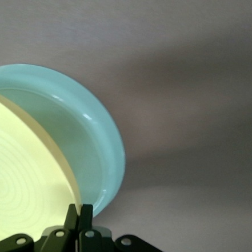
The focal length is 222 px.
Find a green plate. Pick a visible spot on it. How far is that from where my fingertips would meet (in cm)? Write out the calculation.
Where the fingertips would meet: pixel (82, 218), depth: about 16.4 cm
Green plate: pixel (84, 143), depth: about 19.3 cm
Ahead = object depth - fingertip depth = 19.3 - 16.4 = 2.9 cm
Right of the fingertips: about 0.0 cm
Down from the fingertips: about -5.5 cm
Total distance = sqrt(ahead^2 + right^2 + down^2) = sqrt(2.9^2 + 0.0^2 + (-5.5)^2) = 6.2 cm
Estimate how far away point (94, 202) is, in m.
0.211
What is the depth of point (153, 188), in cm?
20.8
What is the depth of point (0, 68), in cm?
19.1
